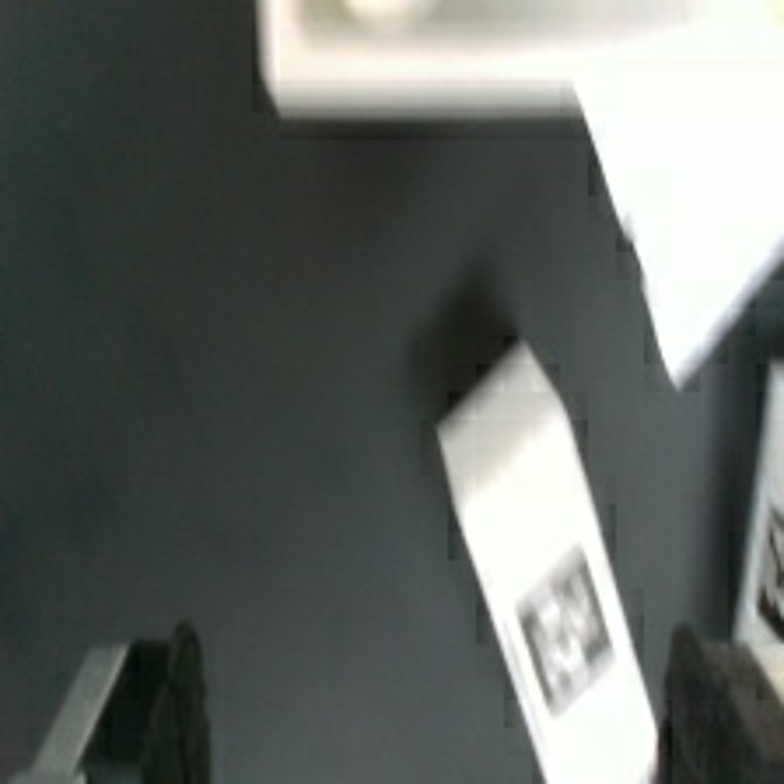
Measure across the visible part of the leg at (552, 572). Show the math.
Real size ≈ 3.5 cm
Edges: (483, 593), (607, 556)
Size in pixels = √((607 - 483)² + (593 - 556)²) = 129 px
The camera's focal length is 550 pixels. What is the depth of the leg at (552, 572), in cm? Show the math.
Depth = focal length · real size / size in pixels = 550 · 3.5 / 129 = 14.9 cm
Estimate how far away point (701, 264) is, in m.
0.163
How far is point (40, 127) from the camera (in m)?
0.146
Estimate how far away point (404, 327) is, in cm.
16.0
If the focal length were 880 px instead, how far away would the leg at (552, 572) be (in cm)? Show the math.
Depth = focal length · real size / size in pixels = 880 · 3.5 / 129 = 23.9 cm
